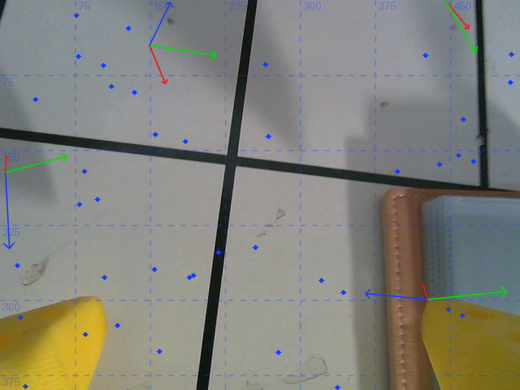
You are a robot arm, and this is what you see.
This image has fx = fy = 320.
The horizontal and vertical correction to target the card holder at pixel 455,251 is 0.065 m right and 0.007 m up.
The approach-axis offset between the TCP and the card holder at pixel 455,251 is 0.020 m.
